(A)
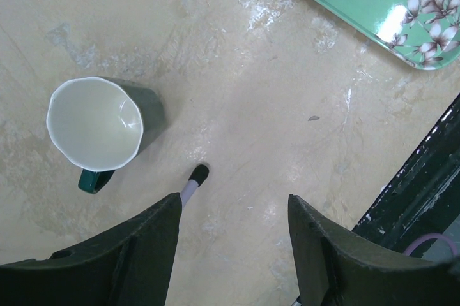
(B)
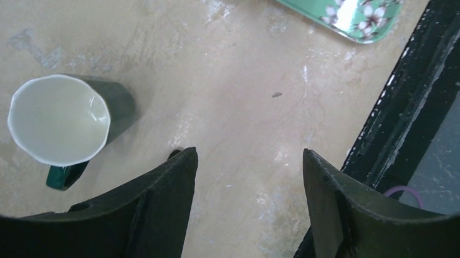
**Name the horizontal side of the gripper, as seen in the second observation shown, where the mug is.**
left

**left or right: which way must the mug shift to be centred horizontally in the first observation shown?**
right

